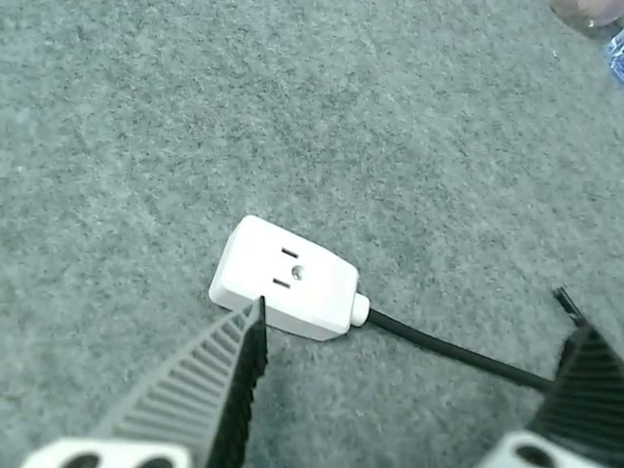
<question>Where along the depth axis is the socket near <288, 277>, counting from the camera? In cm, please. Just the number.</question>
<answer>15.4</answer>
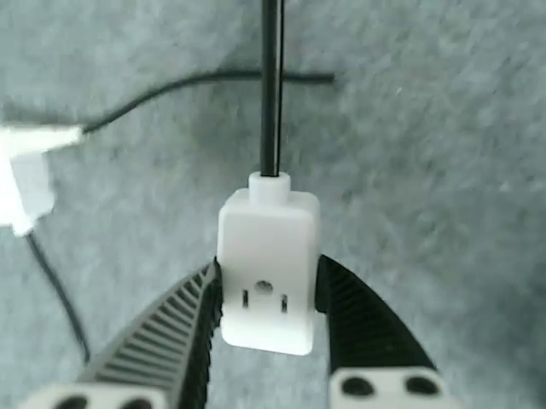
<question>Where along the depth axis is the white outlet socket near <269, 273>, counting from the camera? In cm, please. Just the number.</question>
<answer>12.0</answer>
